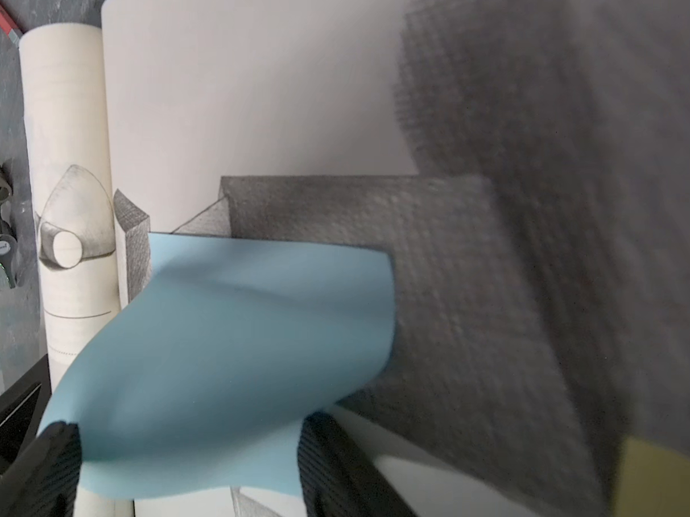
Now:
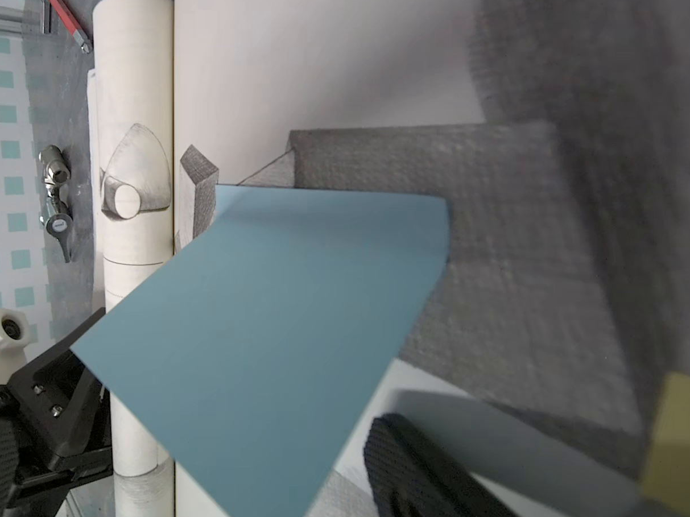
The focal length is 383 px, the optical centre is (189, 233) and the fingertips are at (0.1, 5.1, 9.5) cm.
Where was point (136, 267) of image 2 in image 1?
[80, 320]
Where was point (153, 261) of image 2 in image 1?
[99, 312]
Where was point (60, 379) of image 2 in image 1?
[1, 441]
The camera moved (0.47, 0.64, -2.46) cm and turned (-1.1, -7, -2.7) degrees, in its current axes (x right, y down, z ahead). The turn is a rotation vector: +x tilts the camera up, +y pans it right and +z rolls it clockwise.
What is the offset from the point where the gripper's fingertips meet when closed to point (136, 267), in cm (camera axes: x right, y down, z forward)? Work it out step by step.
Match in image 1: (80, 320)
Lens distortion: small, but non-square pixels can throw off triangulation
Depth by eye ≈ 19.0 cm
Right of the camera = (x − centre x) × depth / focal length = (136 − 189) × 19.0 / 383 = -2.6 cm
Down from the camera = (y − centre y) × depth / focal length = (267 − 233) × 19.0 / 383 = 1.7 cm
Offset = (right, down, depth) − fingertips = (-2.6, 1.7, 19.0) − (0.1, 5.1, 9.5) = (-2.7, -3.4, 9.5) cm
Between the fingers? no
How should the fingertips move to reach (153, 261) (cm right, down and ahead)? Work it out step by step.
Match in image 1: (99, 312)
Lens distortion: small, but non-square pixels can throw off triangulation
Depth by eye ≈ 19.0 cm
Right of the camera = (x − centre x) × depth / focal length = (153 − 189) × 19.0 / 383 = -1.8 cm
Down from the camera = (y − centre y) × depth / focal length = (261 − 233) × 19.0 / 383 = 1.4 cm
Offset = (right, down, depth) − fingertips = (-1.8, 1.4, 19.0) − (0.1, 5.1, 9.5) = (-1.9, -3.7, 9.5) cm
Between the fingers? no
